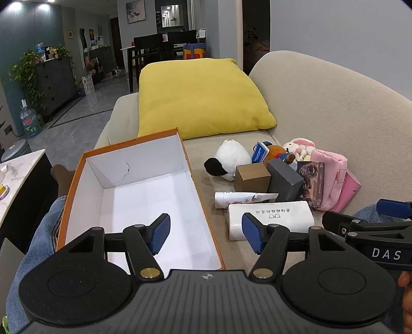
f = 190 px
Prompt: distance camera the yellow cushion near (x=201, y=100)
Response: 55 centimeters

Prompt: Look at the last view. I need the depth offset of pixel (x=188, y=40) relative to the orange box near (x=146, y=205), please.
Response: 180 centimeters

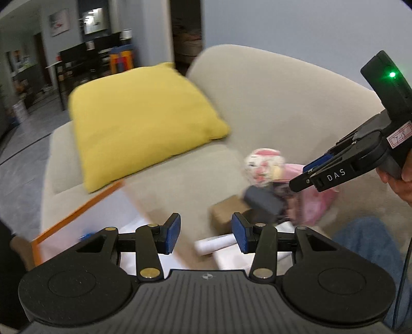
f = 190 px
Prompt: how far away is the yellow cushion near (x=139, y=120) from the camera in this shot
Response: 45 centimeters

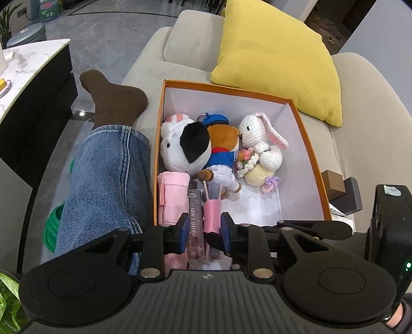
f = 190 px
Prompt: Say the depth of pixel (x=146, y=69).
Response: 46 centimeters

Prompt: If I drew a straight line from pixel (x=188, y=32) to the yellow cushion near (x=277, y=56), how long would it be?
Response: 29 centimeters

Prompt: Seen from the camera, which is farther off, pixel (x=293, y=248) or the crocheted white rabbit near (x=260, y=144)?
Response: the crocheted white rabbit near (x=260, y=144)

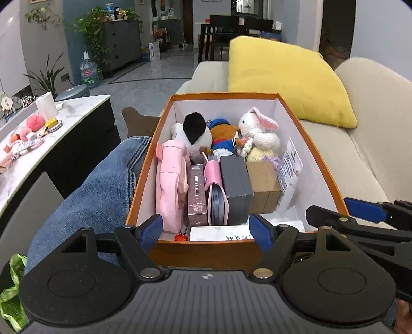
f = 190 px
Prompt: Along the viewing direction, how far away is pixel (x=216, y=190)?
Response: 23 centimeters

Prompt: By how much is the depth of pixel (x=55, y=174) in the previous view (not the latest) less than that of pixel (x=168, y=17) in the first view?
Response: 268 centimeters

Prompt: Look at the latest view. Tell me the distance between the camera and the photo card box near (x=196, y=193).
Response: 25 centimeters

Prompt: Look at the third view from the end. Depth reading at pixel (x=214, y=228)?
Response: 33 centimeters

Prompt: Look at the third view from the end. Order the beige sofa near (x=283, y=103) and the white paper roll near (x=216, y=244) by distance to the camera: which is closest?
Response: the white paper roll

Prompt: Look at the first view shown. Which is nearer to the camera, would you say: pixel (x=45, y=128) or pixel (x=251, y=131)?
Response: pixel (x=251, y=131)

